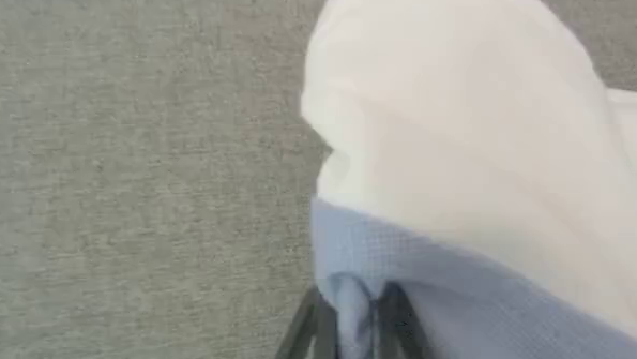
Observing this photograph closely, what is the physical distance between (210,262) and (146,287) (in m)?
0.018

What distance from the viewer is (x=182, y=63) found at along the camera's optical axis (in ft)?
0.608

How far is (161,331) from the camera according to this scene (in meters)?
0.138

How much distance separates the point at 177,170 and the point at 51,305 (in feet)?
0.162

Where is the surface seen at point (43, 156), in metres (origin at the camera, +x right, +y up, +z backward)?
(-0.082, 0.006, -0.166)

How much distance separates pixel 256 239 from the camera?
15.0 centimetres

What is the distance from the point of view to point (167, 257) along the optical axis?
0.148 meters

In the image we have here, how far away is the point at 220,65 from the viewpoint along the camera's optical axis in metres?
0.185

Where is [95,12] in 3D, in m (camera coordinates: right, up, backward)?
(-0.079, 0.059, -0.200)

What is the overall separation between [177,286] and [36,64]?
0.096 m

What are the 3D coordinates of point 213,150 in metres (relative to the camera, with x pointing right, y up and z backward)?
(-0.032, 0.008, -0.166)

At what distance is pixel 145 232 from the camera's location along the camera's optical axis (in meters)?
0.152

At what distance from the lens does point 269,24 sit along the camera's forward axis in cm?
19.6

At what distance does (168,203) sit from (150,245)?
0.014 m

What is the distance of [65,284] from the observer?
5.70 inches

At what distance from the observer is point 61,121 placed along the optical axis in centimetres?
17.3

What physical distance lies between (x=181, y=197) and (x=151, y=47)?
0.062 meters
